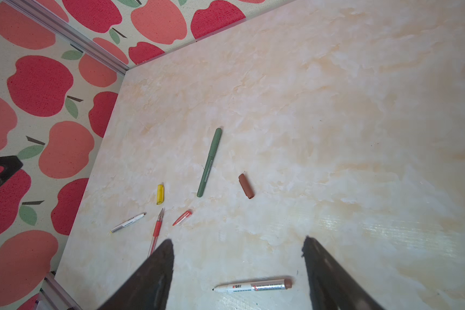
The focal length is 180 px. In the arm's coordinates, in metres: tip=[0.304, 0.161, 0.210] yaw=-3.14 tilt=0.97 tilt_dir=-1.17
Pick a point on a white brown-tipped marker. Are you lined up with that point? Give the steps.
White brown-tipped marker: at (252, 287)
Where the gripper would land if lowered vertically: (307, 237)
Error right in the image ≈ -0.083 m
Error up in the image ≈ -0.064 m
Image right, in the arm's axes = (cos(yaw), sin(yaw)) = (cos(-3.14), sin(-3.14)) = (-1.000, -0.002)
Image up, in the arm's axes = (-sin(yaw), cos(yaw)) = (0.002, -1.000)
Move = error right · image right + error up · image up = -0.083 · (-1.000, -0.002) + (-0.064) · (0.002, -1.000) = (0.083, 0.064) m
New position = tip + move = (0.304, 0.161) + (0.083, 0.064) = (0.387, 0.225) m
Length of the move = √(0.083² + 0.064²) = 0.105 m
Lined up (within 0.02 m)? 0.105 ≥ 0.02, so no
